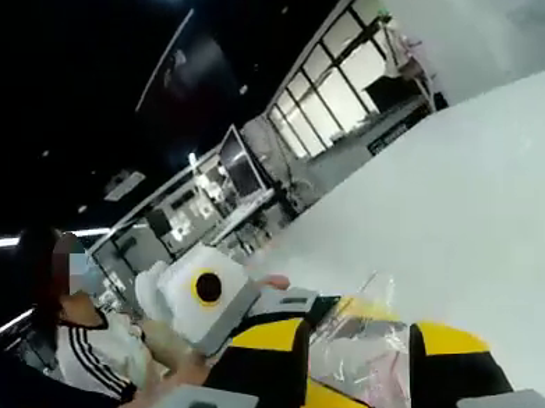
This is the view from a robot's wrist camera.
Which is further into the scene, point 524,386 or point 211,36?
Point 211,36.
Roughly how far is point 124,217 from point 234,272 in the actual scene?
6402 mm.
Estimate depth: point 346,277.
405 mm.
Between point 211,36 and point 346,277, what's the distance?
763 mm.
